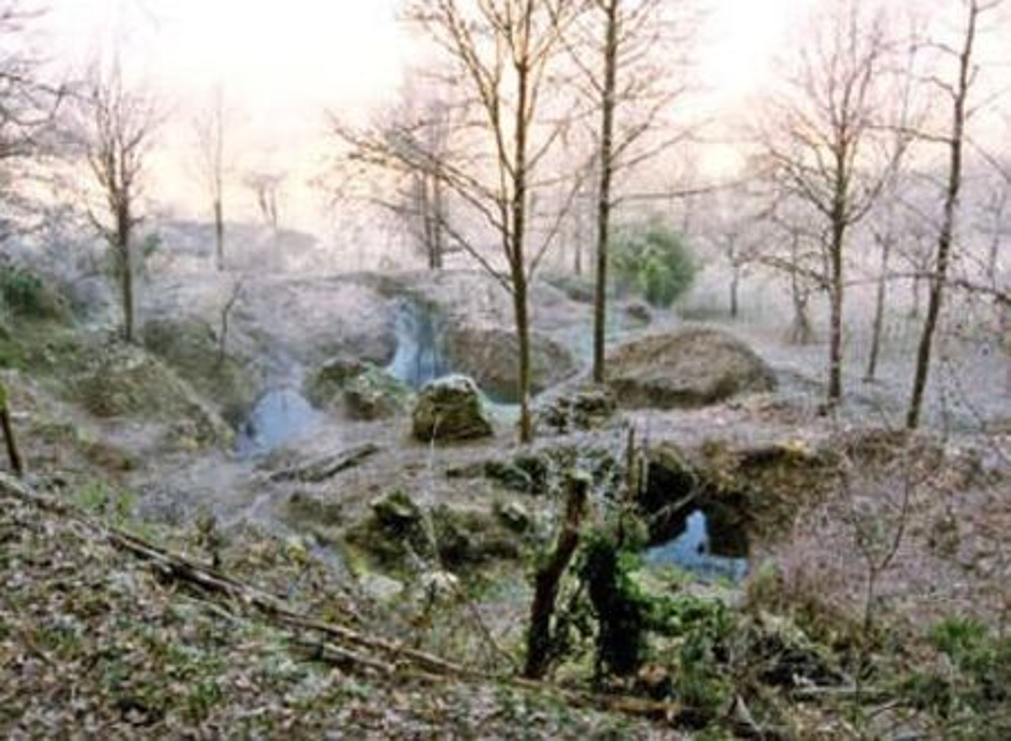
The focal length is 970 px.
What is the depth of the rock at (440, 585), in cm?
778.3
